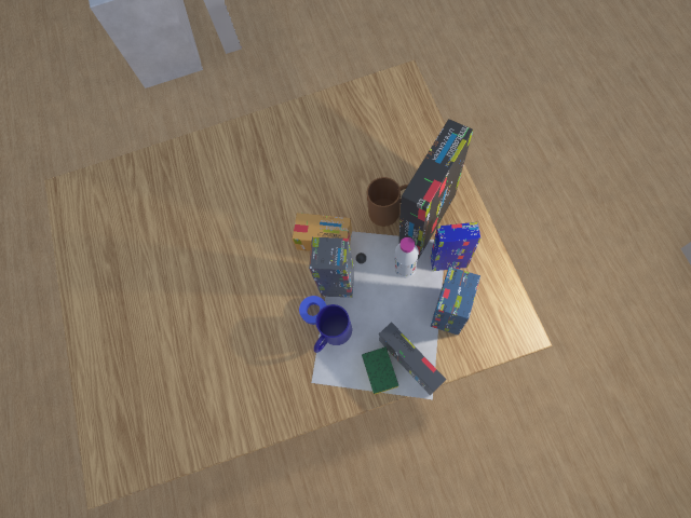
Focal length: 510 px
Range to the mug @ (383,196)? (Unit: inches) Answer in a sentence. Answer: In this image, the depth of the mug @ (383,196) is roughly 49 in.
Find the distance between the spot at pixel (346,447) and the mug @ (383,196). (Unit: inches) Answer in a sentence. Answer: Measured point to point, the spot at pixel (346,447) and the mug @ (383,196) are 36 in apart.
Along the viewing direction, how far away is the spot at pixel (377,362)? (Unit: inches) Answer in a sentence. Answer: The distance between the lens and the spot at pixel (377,362) is 43 in.
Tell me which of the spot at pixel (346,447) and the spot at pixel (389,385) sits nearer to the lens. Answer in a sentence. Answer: For the spot at pixel (346,447) versus the spot at pixel (389,385), closer to the camera is the spot at pixel (389,385).
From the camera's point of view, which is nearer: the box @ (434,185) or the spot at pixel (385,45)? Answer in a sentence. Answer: Between the box @ (434,185) and the spot at pixel (385,45), the one more in the foreground is the box @ (434,185).
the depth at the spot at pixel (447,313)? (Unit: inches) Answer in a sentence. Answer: Measured from the camera, the spot at pixel (447,313) is 39 in away.
